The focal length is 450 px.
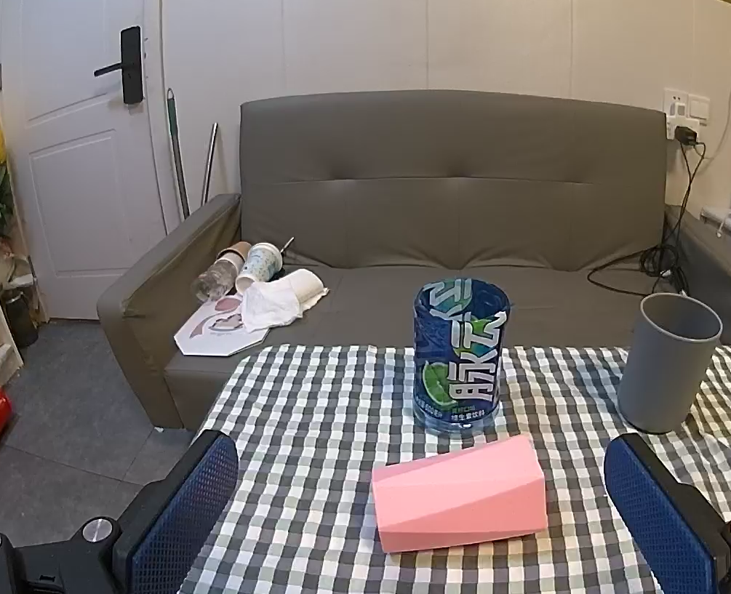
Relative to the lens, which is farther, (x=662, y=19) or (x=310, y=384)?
(x=662, y=19)

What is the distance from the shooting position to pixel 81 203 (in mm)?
1399

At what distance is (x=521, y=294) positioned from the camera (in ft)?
3.196

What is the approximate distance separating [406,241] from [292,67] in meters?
0.590

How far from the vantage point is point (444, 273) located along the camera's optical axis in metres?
1.107

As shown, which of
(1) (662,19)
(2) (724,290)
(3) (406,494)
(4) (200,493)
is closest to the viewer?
(4) (200,493)

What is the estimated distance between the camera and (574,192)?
1.033m

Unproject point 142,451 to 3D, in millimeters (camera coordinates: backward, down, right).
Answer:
(-1008, 388, -588)

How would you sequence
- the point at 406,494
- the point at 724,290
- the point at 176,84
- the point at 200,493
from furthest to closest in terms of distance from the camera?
the point at 176,84
the point at 724,290
the point at 406,494
the point at 200,493

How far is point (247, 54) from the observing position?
1119mm

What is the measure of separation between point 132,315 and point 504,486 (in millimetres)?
773

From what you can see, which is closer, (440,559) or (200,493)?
(200,493)

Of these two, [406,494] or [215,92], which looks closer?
[406,494]

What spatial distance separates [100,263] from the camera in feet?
4.915

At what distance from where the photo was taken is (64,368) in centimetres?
135.7

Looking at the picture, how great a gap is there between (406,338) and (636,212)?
72.5 centimetres

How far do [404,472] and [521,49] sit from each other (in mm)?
1152

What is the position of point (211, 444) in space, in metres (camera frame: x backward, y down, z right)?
(-0.098, 0.034, -0.037)

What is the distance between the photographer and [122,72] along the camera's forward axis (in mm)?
1152

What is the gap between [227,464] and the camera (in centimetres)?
10.3

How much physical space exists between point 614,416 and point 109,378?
1445 millimetres

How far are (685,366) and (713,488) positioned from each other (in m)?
0.102

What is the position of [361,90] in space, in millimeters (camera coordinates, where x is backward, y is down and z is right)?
(-1130, -561, -23)
